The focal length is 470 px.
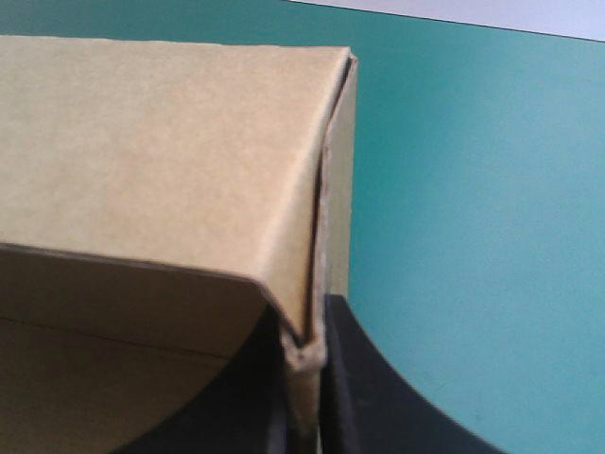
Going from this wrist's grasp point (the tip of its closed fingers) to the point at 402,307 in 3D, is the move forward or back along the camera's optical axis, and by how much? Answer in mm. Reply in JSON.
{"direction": "forward", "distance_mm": 146}

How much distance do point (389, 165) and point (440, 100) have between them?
7.7 cm

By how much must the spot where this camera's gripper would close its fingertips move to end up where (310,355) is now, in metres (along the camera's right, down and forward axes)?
(0.000, -0.005, -0.037)

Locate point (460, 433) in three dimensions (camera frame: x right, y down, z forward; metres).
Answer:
(0.022, 0.031, 0.064)

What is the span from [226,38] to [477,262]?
331 millimetres

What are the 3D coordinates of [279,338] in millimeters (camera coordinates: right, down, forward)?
(-4, 27, 94)

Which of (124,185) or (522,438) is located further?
(522,438)

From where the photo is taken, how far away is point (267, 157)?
10.6 centimetres

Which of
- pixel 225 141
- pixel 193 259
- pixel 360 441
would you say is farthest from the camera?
pixel 225 141

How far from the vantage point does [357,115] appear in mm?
373

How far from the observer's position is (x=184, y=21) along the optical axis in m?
0.503

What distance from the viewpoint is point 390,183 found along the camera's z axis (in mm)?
325

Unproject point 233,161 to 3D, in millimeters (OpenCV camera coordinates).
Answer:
(-15, -10, 106)

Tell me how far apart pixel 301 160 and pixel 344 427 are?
0.189 feet

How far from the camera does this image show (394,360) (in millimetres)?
252

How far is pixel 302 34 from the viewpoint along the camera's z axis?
0.453 meters

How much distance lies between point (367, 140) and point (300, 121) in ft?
0.802

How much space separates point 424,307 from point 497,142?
140 mm

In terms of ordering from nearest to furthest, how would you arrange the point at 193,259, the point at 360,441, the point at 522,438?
the point at 360,441 < the point at 193,259 < the point at 522,438

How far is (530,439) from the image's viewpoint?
22.0 centimetres

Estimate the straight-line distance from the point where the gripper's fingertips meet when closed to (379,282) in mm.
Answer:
165

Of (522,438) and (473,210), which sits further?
(473,210)

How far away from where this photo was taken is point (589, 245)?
0.903 feet

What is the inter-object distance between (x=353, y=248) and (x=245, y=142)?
7.76 inches

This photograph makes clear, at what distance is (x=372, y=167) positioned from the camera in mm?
336

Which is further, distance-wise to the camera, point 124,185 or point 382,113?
point 382,113

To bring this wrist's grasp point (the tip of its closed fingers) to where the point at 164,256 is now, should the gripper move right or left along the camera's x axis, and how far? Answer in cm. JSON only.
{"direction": "left", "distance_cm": 2.6}
